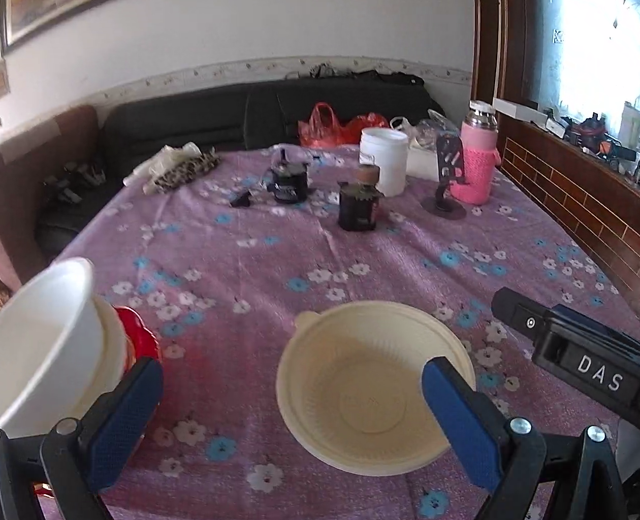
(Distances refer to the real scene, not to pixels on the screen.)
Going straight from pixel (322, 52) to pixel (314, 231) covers 150.9cm.
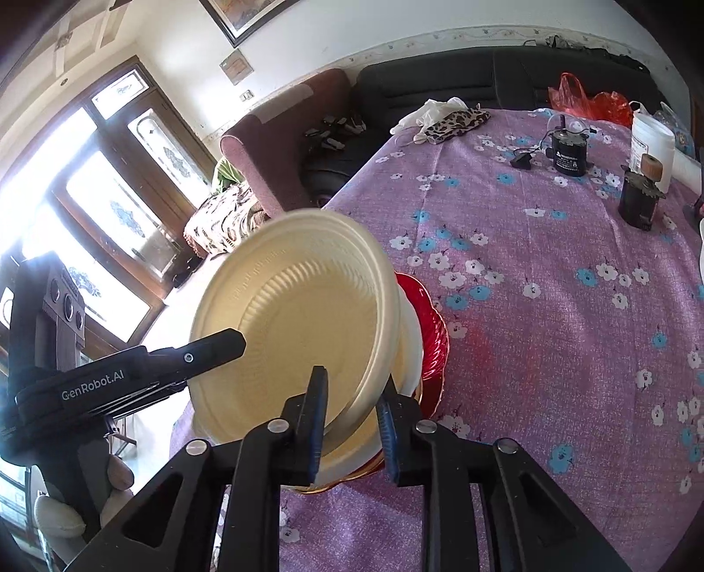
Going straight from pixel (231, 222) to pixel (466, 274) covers 178.4cm.
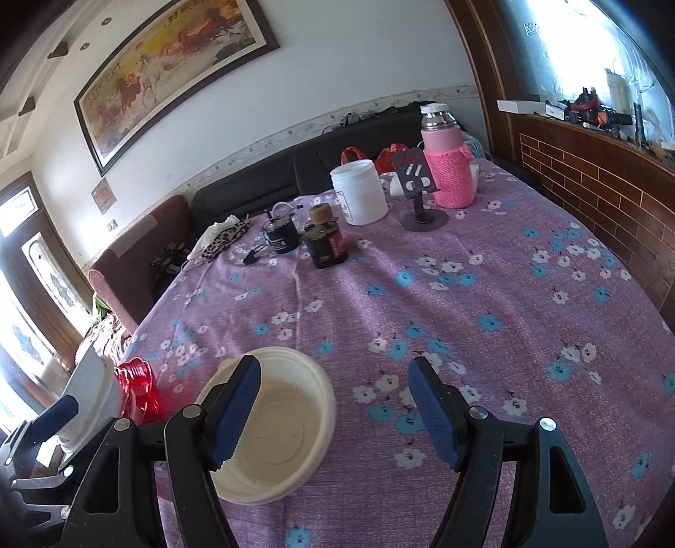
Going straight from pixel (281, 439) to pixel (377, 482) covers 9.6cm.
